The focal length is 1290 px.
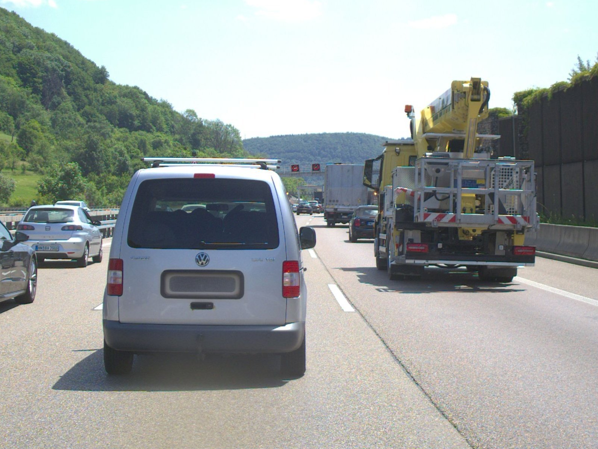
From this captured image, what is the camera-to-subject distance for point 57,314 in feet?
56.3

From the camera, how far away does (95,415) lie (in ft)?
29.8

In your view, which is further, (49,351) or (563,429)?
(49,351)

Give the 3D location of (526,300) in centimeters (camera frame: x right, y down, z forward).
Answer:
(355, 118, 2015)

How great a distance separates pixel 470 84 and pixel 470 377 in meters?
12.6

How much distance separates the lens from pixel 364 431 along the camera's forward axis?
338 inches

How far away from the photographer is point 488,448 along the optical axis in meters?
8.00

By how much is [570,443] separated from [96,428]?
3.13 meters

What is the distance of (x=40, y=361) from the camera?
12.1 m

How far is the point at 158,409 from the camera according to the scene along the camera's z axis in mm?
9343

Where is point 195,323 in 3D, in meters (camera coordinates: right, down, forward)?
(-0.82, 0.77, 10.12)

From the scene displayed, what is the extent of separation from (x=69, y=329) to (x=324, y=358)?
388 centimetres

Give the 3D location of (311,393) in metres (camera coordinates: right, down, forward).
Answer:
(0.10, 1.33, 10.23)

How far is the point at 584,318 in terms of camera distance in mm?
17305

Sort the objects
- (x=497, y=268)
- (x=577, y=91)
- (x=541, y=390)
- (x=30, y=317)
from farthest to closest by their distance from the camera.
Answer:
(x=577, y=91), (x=497, y=268), (x=30, y=317), (x=541, y=390)

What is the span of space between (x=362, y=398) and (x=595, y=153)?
3475cm

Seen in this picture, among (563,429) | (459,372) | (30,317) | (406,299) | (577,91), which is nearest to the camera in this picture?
(563,429)

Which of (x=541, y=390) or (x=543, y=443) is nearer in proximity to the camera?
(x=543, y=443)

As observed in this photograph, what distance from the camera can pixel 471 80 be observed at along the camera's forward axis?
2314 centimetres

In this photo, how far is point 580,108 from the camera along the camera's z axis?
45115mm

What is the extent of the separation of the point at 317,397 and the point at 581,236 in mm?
27329

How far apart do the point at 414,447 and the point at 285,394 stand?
89.0 inches

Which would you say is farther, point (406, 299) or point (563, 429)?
point (406, 299)
